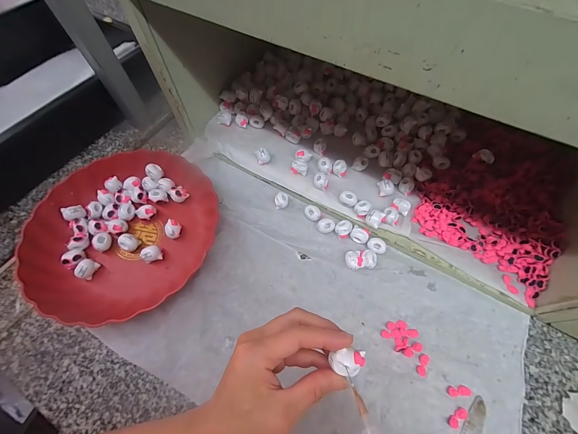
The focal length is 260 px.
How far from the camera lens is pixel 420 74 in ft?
0.579

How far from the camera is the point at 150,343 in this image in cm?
30.7

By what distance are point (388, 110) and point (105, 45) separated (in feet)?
1.444

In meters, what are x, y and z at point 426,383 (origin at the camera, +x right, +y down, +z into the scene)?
(0.158, 0.192, 0.298)

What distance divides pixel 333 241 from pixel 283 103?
25.3cm

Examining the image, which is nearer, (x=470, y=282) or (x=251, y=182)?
(x=470, y=282)

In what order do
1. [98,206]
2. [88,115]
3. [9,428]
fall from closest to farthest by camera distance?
[98,206] → [88,115] → [9,428]

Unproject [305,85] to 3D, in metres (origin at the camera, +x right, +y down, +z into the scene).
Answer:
(0.029, -0.225, 0.443)

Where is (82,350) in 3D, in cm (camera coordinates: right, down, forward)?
(-25.3, 16.4, 31.6)

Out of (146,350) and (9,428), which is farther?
(9,428)

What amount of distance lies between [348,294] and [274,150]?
0.833 feet

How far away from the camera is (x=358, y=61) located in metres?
0.192

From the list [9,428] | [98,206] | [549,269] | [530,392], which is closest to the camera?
[530,392]

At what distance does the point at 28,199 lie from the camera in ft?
1.348

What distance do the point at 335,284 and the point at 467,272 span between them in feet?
0.579

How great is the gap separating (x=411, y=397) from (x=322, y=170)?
12.21 inches

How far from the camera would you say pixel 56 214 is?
0.363 m

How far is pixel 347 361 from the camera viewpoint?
7.74 inches

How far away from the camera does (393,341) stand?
31.7 cm

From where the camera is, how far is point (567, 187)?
0.372 m

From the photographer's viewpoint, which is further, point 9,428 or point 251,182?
point 9,428

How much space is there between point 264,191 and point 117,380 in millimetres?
307

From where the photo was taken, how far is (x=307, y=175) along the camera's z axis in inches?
16.17
